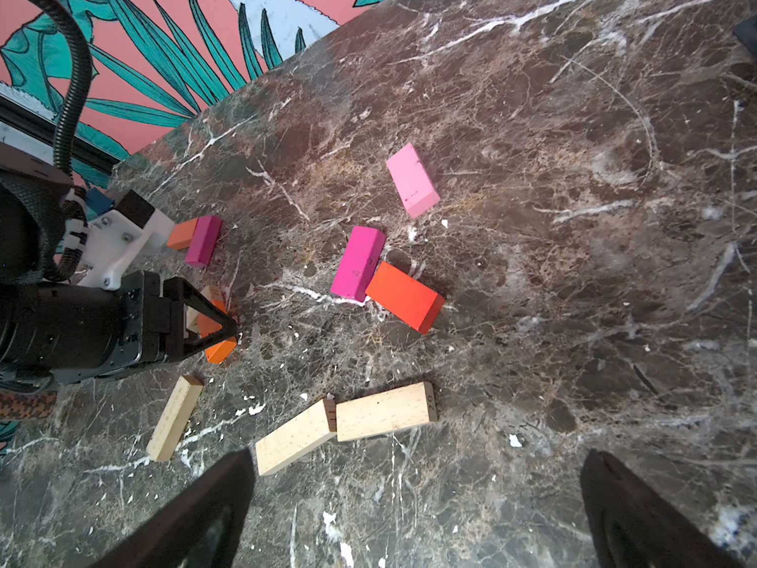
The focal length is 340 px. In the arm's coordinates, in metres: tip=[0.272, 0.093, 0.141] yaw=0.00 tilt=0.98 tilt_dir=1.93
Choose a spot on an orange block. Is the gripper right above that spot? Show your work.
Orange block: pixel (400, 293)
Spot straight below the gripper: (517, 454)
Gap right in the picture ≈ -0.072 m
Gap up in the picture ≈ 0.102 m
Picture right, in the arm's axes = (cos(yaw), sin(yaw)) = (cos(0.00), sin(0.00)) = (1.000, 0.000)
Picture up, in the arm's axes = (-sin(yaw), cos(yaw)) = (0.000, 1.000)
Move = gap right × picture right + gap up × picture up = -0.072 × (1.000, 0.000) + 0.102 × (0.000, 1.000) = (-0.072, 0.102) m
New position = tip + move = (0.272, 0.093) + (-0.072, 0.102) = (0.200, 0.195) m
Distance to move = √((-0.072)² + 0.102²) = 0.125 m
Lined up (within 0.02 m)? 0.125 ≥ 0.02, so no
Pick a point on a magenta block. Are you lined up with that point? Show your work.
Magenta block: pixel (366, 241)
Spot straight below the gripper: (517, 454)
Gap right in the picture ≈ -0.106 m
Gap up in the picture ≈ 0.153 m
Picture right, in the arm's axes = (cos(yaw), sin(yaw)) = (cos(0.00), sin(0.00)) = (1.000, 0.000)
Picture up, in the arm's axes = (-sin(yaw), cos(yaw)) = (0.000, 1.000)
Move = gap right × picture right + gap up × picture up = -0.106 × (1.000, 0.000) + 0.153 × (0.000, 1.000) = (-0.106, 0.153) m
New position = tip + move = (0.272, 0.093) + (-0.106, 0.153) = (0.166, 0.246) m
Distance to move = √((-0.106)² + 0.153²) = 0.186 m
Lined up (within 0.02 m)? 0.186 ≥ 0.02, so no
